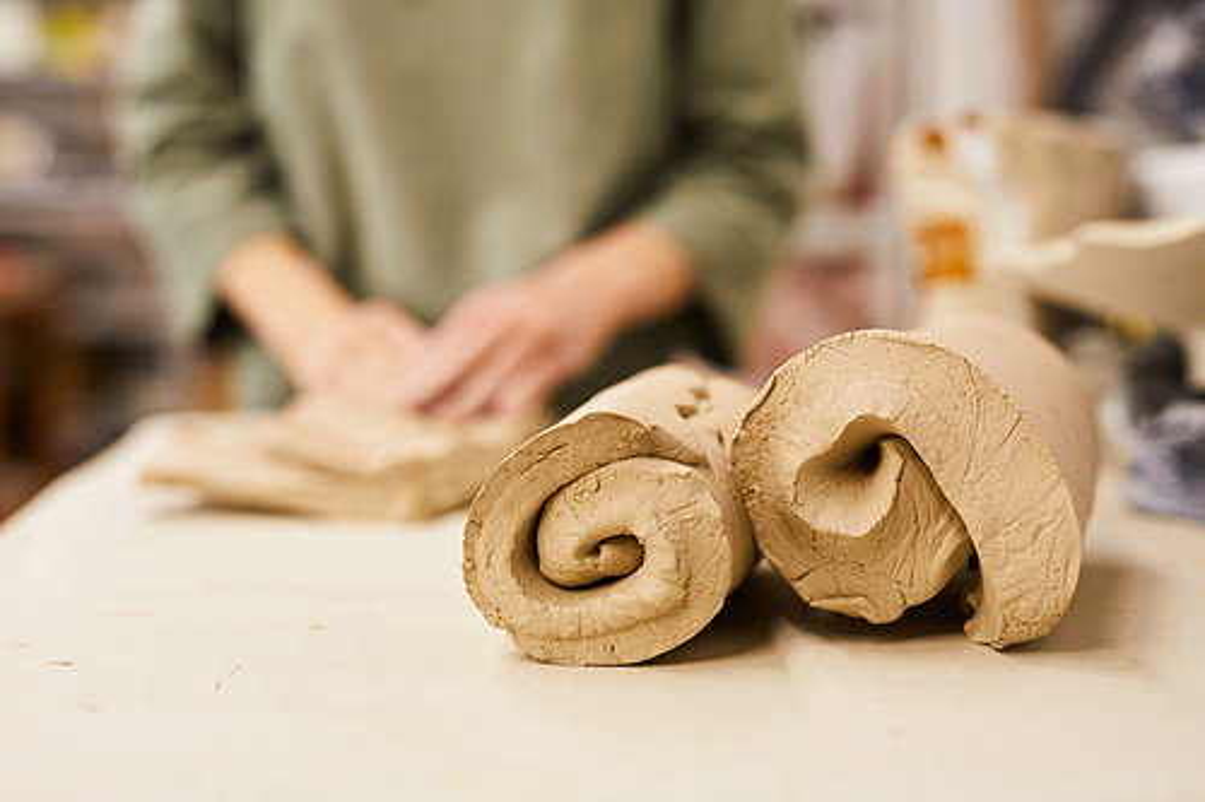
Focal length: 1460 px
- estimated width of the rolled clay roll at (926, 473) (centimetres): 11
- the rolled clay roll at (926, 473) observed depth (centimetres): 54
